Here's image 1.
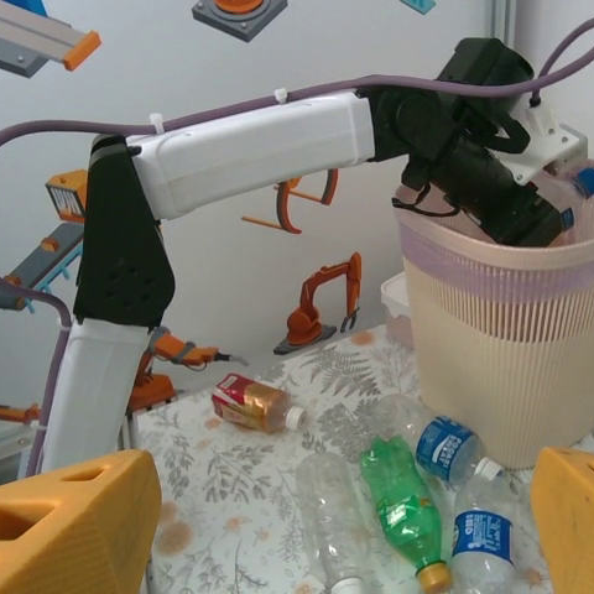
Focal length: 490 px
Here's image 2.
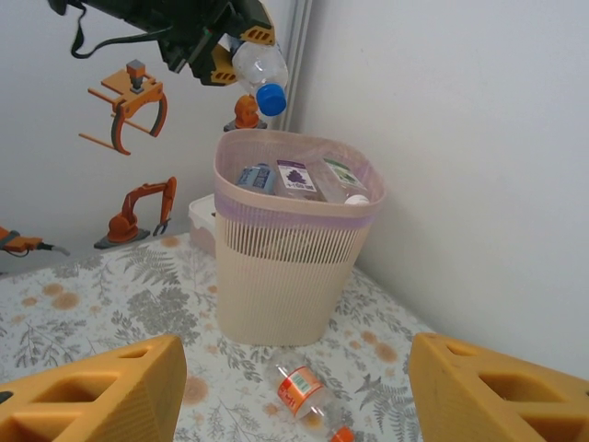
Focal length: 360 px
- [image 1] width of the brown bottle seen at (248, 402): 5.9 centimeters
